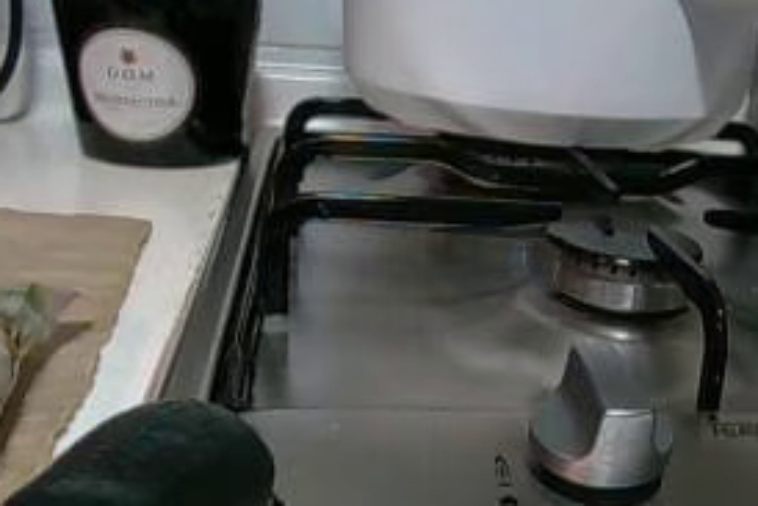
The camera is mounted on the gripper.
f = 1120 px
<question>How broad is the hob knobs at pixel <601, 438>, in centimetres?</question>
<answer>Just about 3 centimetres.</answer>
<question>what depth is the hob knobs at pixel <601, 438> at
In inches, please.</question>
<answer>I'd estimate 9 inches.</answer>
